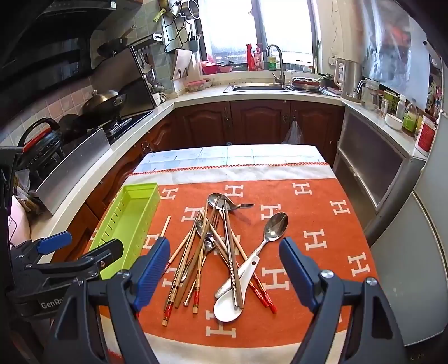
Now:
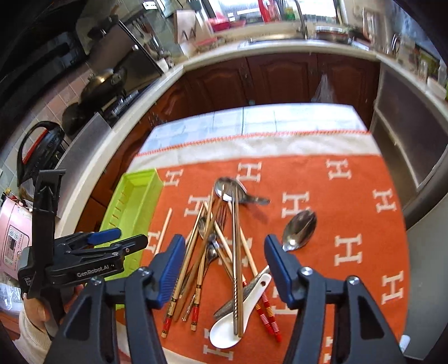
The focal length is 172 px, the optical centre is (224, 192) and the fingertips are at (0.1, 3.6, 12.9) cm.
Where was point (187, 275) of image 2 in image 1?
[187, 264]
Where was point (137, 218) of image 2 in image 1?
[140, 222]
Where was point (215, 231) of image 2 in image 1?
[211, 231]
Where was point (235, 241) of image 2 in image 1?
[228, 237]
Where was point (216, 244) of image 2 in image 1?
[212, 239]
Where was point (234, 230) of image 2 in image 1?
[227, 230]
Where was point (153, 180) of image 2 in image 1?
[153, 193]
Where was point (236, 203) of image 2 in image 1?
[226, 211]
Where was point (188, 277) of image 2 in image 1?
[189, 266]
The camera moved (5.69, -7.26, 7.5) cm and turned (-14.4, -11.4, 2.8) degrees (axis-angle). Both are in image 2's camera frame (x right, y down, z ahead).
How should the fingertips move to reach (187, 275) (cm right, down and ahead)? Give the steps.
In image 1: (187, 264)
Lens distortion: large, but it mostly cancels out here
Corrected for the turn = (187, 264) rotated by (14.4, 11.4, -2.8) degrees = (225, 217)
Shift in y = 217 - 275 = -58 px
Pixels from centre = 217 - 192 = 25 px
Depth = (focal length × move down - pixels from centre × move ahead) / shift = (172 × (-7.26) - 25 × 7.5) / (-58) = (-1248.72 - 187.5) / (-58) = -1436.22 / (-58) = 24.8 cm
Right of the camera ≈ -6.0 cm
Down from the camera ≈ 13.2 cm
Offset = (right, down, depth) - fingertips = (-6.0, 13.2, 24.8) - (0.1, 3.6, 12.9) = (-6.1, 9.6, 11.9) cm
Between the fingers? no
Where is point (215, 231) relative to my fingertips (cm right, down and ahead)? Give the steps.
In image 1: (211, 231)
Lens distortion: small
Corrected for the turn = (211, 231) rotated by (14.4, 11.4, -2.8) degrees = (246, 187)
Shift in y = 187 - 231 = -44 px
Pixels from centre = 187 - 192 = -5 px
Depth = (focal length × move down - pixels from centre × move ahead) / shift = (172 × (-7.26) - (-5) × 7.5) / (-44) = (-1248.72 - (-37.5)) / (-44) = -1211.22 / (-44) = 27.5 cm
Right of the camera = (x - centre x) × depth / focal length = (215 - 224) × 27.5 / 172 = -1.4 cm
Down from the camera = (y - centre y) × depth / focal length = (231 - 192) × 27.5 / 172 = 6.2 cm
Offset = (right, down, depth) - fingertips = (-1.4, 6.2, 27.5) - (0.1, 3.6, 12.9) = (-1.5, 2.6, 14.6) cm
Between the fingers? no
